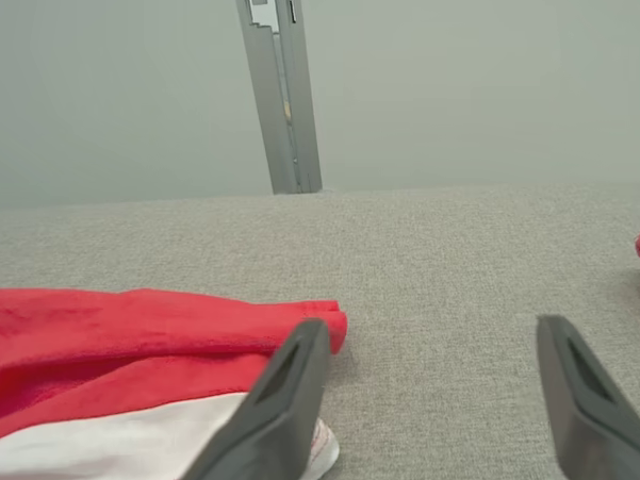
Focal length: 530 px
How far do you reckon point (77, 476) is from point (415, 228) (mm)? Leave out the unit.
272
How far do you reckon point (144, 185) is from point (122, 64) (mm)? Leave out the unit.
168
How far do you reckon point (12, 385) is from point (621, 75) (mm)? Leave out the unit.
791
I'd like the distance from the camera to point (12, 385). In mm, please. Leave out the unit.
216
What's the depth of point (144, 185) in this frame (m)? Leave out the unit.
0.819
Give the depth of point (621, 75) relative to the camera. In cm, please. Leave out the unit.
70.6
